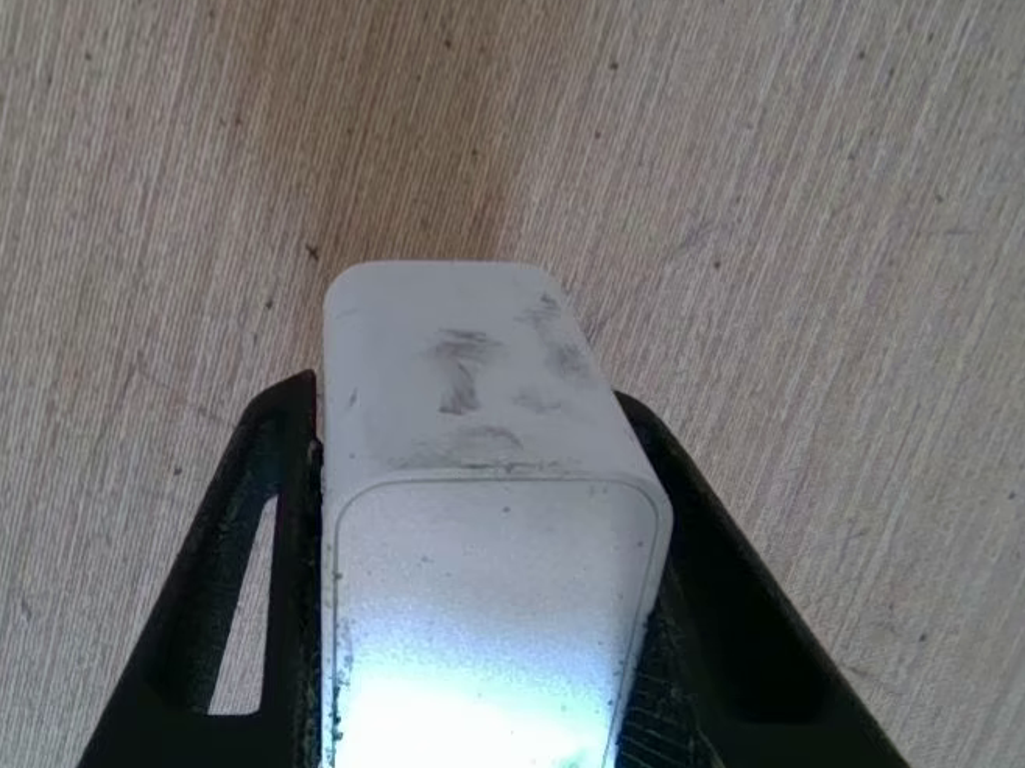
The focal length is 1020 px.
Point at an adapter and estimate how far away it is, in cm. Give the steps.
Position in the image: (479, 569)
Opposite edges: (321, 579), (661, 582)
Size in pixels = sqrt((661 - 321)**2 + (582 - 579)**2) = 340 px
True size ~ 3.2 cm
Distance from the camera = focal length * true size / size in pixels = 1020 * 3.2 / 340 = 9.6 cm
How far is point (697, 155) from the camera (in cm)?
14.3
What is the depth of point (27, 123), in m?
0.14
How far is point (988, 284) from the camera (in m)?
0.15
